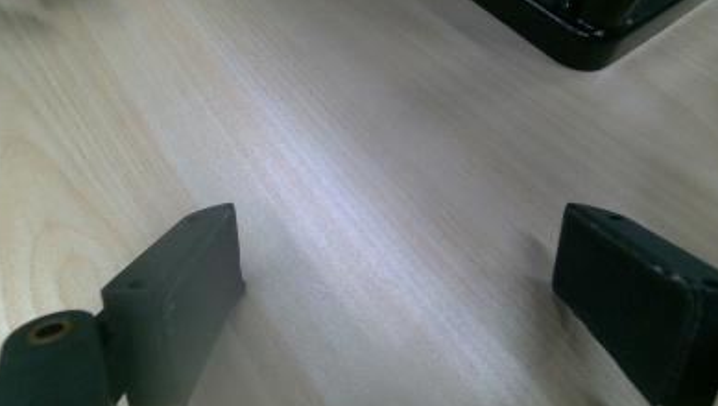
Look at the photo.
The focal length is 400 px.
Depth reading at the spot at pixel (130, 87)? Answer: The camera is 13.6 centimetres from the spot at pixel (130, 87).
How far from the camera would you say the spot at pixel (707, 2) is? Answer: It's 15.2 centimetres away.
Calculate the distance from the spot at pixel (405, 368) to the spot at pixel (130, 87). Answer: It's about 12.6 centimetres.
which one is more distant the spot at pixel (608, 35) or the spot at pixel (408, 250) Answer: the spot at pixel (608, 35)
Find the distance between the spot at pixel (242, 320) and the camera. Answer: 9.8 centimetres or so.
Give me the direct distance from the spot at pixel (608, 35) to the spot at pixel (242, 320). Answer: I'd say 13.9 centimetres.
